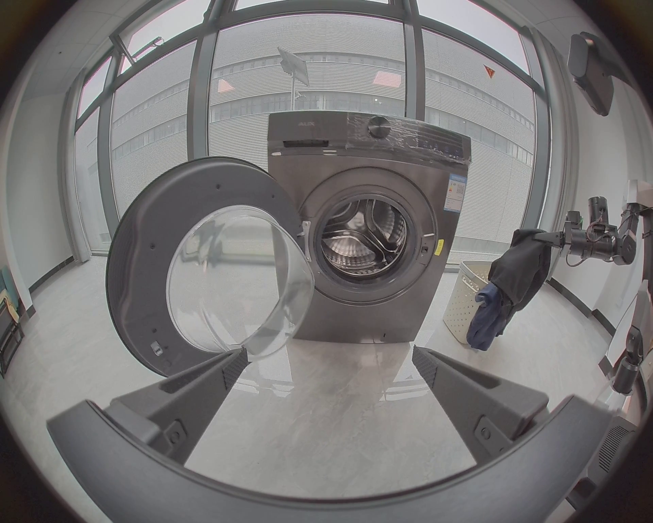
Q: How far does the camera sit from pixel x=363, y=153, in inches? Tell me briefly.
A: Approximately 16.2 in.
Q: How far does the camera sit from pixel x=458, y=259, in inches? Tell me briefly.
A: Approximately 56.0 in.
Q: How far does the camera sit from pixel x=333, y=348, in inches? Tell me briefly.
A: Approximately 28.5 in.
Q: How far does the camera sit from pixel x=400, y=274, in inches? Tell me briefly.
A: Approximately 22.6 in.
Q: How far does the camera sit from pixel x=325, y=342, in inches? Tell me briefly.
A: Approximately 29.2 in.
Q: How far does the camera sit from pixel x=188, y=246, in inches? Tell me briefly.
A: Approximately 8.5 in.
